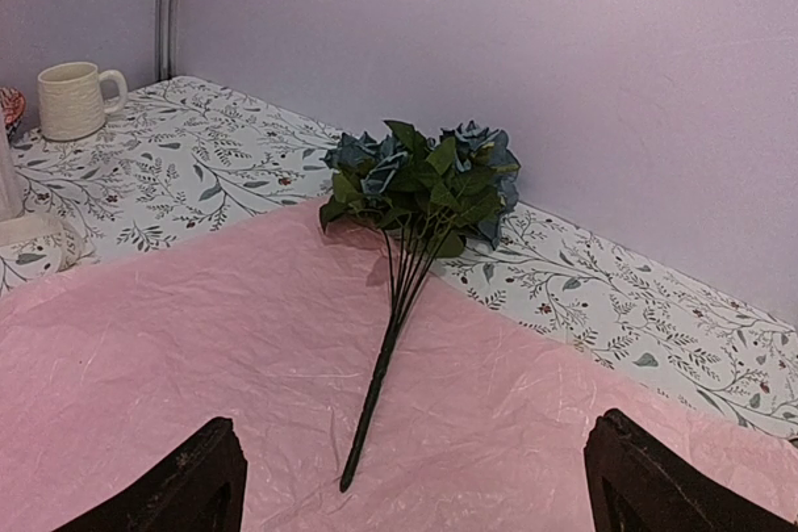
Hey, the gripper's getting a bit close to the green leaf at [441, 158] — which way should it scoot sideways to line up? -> Right.
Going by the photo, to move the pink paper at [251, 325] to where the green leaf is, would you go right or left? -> Right.
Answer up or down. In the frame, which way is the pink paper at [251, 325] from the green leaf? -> Down.
